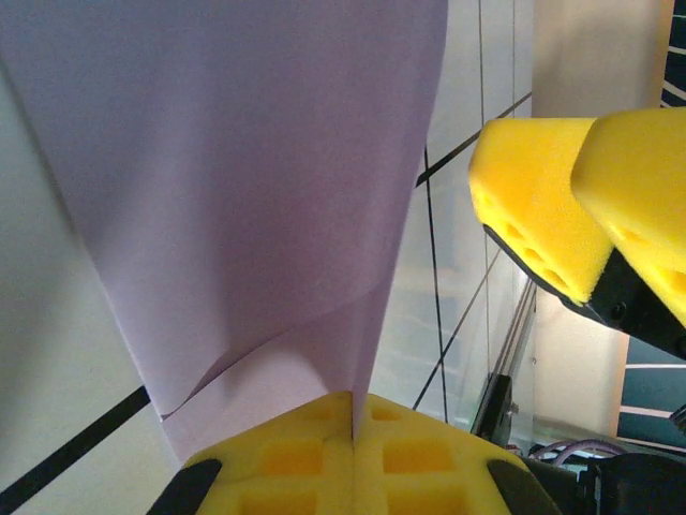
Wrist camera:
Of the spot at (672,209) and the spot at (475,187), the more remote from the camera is the spot at (475,187).
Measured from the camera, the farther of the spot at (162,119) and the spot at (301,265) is the spot at (301,265).
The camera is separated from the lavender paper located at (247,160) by 94 mm.
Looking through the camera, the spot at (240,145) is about 91 mm away.
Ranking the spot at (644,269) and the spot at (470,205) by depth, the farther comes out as the spot at (470,205).
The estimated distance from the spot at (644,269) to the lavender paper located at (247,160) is 82 mm.
